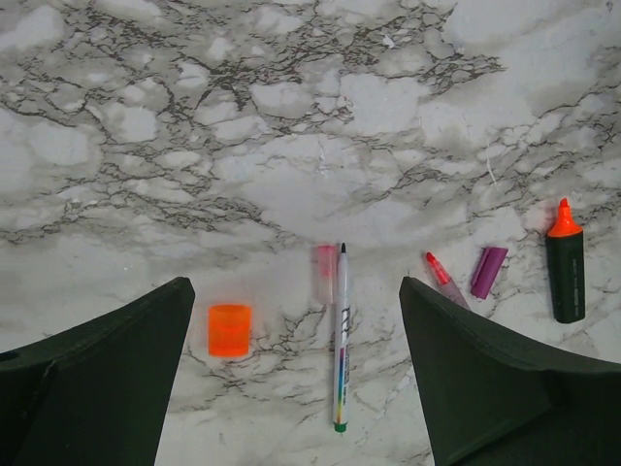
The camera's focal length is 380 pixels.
The pink pen located at (441, 274) is not as close as the slim whitish pen located at (340, 340) to which side edge of the photo, right or left?
A. left
B. right
Answer: A
A curtain drawn sideways across the camera's view hides the magenta cap located at (488, 272) sooner than the orange cap located at (230, 329). Was it drawn from the right or left?
A. left
B. right
Answer: B
For someone behind the camera facing the same way, is the pink pen located at (441, 274) on their right-hand side?
A. no
B. yes
Answer: B
If a cursor moved straight across the picture from right to left, would it pass the slim whitish pen located at (340, 340) before the orange cap located at (230, 329)?
A. yes
B. no
Answer: A
